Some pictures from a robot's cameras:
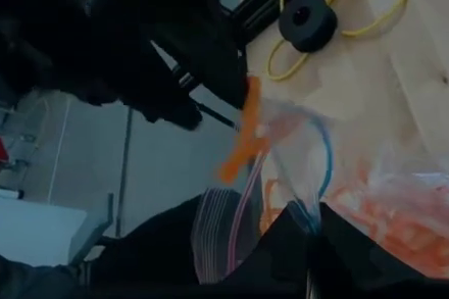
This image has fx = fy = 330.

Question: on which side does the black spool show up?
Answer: Right.

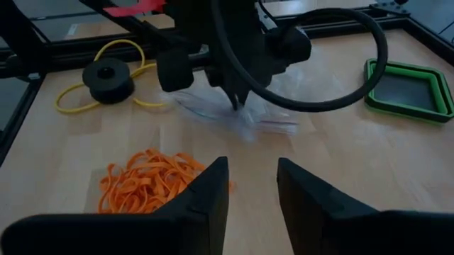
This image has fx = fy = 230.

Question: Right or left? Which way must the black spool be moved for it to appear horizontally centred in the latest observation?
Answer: Right.

